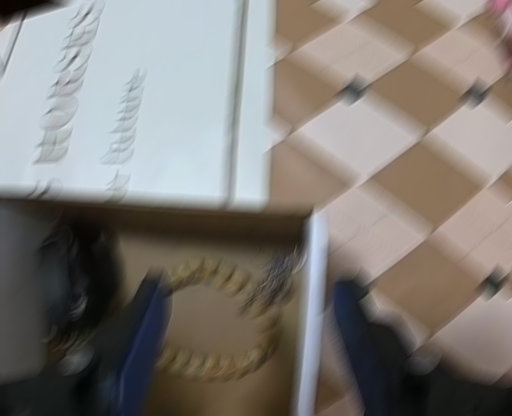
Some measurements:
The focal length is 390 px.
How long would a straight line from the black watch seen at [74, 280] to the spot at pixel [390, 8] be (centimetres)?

26.7 cm

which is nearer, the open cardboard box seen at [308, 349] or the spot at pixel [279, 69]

The open cardboard box seen at [308, 349]

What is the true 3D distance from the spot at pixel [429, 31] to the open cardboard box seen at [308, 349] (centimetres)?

22.2 cm

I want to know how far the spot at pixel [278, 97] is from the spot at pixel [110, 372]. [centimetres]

19.9 cm

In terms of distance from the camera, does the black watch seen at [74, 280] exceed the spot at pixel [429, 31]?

No

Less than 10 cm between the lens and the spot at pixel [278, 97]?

No

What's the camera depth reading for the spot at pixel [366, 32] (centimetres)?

23.8 cm

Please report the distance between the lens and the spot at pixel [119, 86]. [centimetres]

25.8 cm

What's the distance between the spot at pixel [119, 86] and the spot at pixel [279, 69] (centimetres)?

11.5 cm

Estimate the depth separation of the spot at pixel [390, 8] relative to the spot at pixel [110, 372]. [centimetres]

16.5 cm

